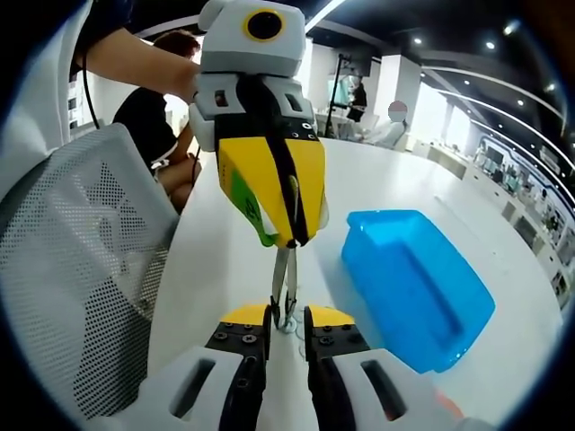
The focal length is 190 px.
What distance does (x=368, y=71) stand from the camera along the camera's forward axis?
124.6cm

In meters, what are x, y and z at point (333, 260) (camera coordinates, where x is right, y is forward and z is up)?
(0.047, 0.199, -0.045)

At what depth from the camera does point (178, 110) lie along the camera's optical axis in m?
2.996

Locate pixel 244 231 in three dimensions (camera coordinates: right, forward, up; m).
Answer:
(-0.054, 0.222, -0.014)

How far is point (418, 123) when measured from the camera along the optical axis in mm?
3323

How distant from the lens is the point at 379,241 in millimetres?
211

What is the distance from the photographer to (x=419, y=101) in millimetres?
2993

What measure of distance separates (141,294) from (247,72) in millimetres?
218

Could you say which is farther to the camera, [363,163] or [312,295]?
[363,163]

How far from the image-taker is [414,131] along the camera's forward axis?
3449 millimetres

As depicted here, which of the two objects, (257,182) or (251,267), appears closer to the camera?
(257,182)

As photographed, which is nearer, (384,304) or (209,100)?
(209,100)

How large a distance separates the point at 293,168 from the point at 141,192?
201 mm

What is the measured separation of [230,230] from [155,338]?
0.491ft

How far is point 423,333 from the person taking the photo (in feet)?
0.279

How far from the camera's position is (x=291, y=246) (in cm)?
6.8

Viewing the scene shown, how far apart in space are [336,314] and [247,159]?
0.280ft
